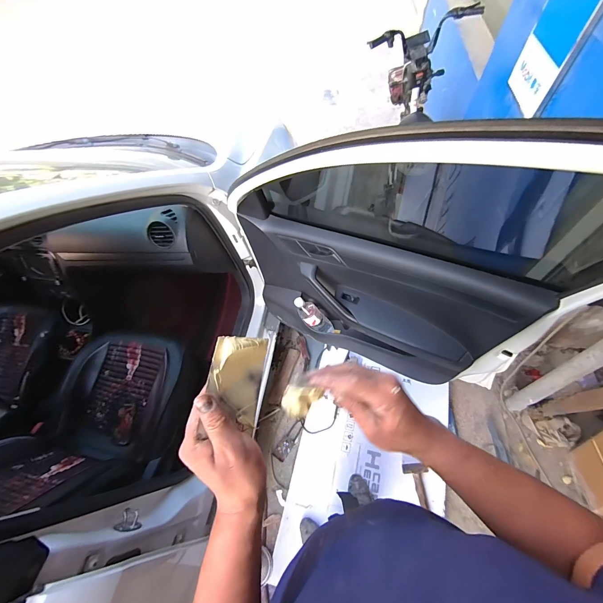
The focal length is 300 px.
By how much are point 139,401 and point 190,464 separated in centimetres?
102.4

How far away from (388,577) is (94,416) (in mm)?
1281

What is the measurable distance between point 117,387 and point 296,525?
3.100ft

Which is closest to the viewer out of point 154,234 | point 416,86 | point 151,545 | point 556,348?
point 151,545

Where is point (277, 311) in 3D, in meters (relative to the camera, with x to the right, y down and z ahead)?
(-0.097, 0.041, 1.273)

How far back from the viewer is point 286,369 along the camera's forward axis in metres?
1.64

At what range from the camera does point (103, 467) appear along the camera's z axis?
1.04 meters

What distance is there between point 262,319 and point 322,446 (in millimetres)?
670

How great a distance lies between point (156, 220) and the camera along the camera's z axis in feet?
3.19

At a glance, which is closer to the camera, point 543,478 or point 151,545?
point 151,545

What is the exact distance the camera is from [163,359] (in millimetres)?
1196

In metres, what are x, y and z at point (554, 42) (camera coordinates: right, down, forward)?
(1.009, -1.030, 1.156)

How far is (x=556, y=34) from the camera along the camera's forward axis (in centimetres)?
115.5

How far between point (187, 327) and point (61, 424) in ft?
1.88

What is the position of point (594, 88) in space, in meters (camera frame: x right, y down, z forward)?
(1.011, -0.733, 0.997)

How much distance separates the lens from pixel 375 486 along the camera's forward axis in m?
1.36

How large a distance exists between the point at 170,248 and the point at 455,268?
0.86 metres

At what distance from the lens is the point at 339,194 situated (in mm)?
1137

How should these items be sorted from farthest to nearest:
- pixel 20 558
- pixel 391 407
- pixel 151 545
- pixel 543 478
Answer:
pixel 543 478 > pixel 151 545 > pixel 20 558 > pixel 391 407

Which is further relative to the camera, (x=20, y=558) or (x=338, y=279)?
(x=338, y=279)

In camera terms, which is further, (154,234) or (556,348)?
(556,348)

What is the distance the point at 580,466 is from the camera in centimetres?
132.7

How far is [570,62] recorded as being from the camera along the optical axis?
3.551ft
